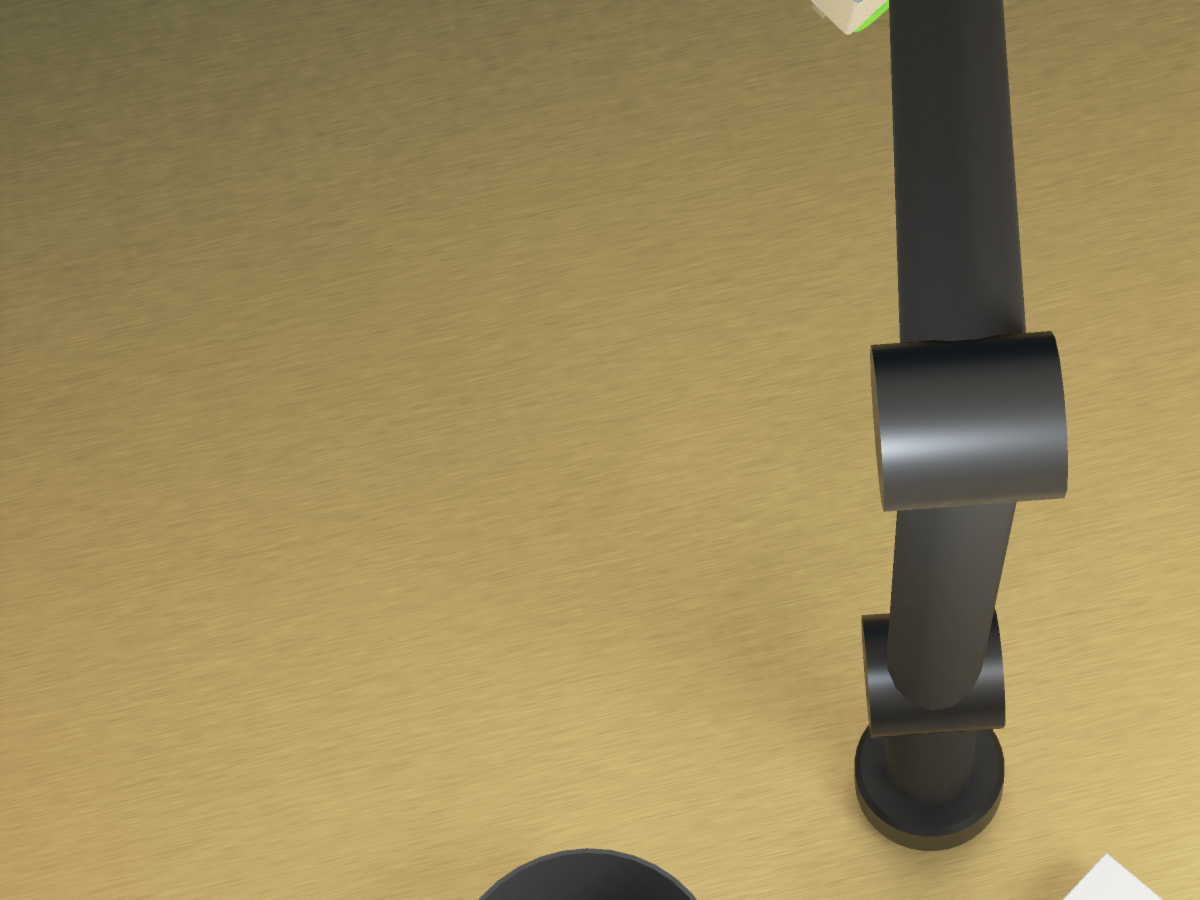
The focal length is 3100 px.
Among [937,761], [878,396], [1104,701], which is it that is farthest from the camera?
[1104,701]

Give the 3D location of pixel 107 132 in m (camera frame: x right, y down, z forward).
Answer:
(-0.365, -0.236, 2.296)

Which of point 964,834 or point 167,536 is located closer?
point 964,834

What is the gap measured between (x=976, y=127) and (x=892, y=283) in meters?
0.74

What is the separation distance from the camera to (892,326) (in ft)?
7.11

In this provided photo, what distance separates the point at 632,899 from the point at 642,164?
1.854 feet

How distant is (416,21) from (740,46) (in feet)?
0.80

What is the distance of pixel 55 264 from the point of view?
224.7 cm

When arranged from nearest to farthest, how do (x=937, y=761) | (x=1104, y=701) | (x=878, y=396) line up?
(x=878, y=396) < (x=937, y=761) < (x=1104, y=701)

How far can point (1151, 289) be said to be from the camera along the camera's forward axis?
2.16 m

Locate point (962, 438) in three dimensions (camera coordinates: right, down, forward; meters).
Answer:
(0.155, -0.005, 1.320)

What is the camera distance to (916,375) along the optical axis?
1328mm

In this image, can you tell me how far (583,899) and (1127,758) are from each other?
364 mm

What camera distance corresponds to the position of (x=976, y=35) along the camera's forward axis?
1.49m

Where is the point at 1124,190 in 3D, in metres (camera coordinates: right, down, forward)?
(0.373, -0.185, 2.202)

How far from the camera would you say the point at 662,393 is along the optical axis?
84.95 inches

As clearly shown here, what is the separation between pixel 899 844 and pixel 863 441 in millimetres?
295

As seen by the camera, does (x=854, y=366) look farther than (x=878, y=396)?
Yes

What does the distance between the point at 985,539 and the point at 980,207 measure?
0.16 metres

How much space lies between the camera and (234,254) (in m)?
2.24

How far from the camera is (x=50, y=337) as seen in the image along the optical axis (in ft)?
7.28

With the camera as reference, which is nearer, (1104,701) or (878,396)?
(878,396)

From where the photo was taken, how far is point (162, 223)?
2.26m
